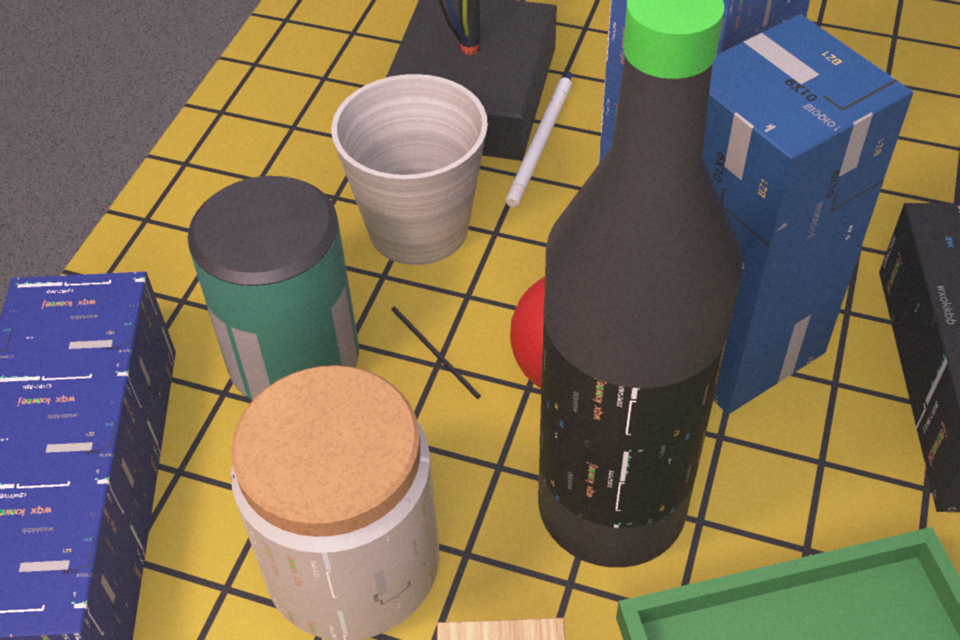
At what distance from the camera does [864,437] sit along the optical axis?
61.9cm

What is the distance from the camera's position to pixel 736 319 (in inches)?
22.73

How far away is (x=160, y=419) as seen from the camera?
2.048ft

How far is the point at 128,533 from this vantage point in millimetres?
557

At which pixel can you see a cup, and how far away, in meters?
(411, 144), 0.713 meters

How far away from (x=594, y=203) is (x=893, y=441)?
0.283 m

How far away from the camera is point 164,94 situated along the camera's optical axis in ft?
6.508

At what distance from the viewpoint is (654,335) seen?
0.432 m

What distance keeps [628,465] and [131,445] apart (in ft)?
0.794

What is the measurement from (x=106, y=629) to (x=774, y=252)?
0.343 meters

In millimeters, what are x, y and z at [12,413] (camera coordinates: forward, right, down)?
(554, -221, 44)

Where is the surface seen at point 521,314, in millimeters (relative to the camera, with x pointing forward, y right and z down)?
(610, 22, -3)

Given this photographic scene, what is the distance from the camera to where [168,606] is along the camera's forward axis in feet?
1.859

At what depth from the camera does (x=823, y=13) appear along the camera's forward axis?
0.849 m

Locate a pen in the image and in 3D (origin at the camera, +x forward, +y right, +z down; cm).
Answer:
[539,142], at (75.6, 3.8, -11.5)

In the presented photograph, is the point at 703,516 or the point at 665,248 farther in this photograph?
the point at 703,516

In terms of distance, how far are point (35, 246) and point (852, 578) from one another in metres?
1.491

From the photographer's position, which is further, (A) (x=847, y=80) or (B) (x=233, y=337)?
(B) (x=233, y=337)
